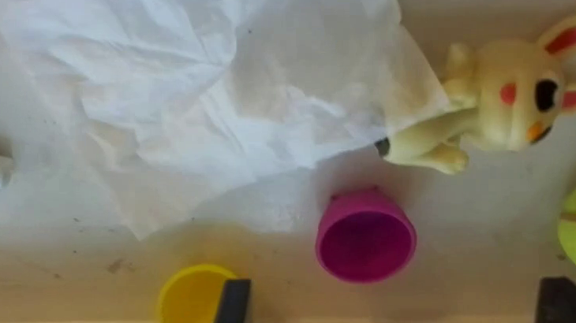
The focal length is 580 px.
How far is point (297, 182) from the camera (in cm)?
35.8
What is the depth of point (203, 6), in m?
0.28
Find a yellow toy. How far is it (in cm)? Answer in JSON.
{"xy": [509, 91], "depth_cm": 27.4}
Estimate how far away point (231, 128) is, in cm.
33.1
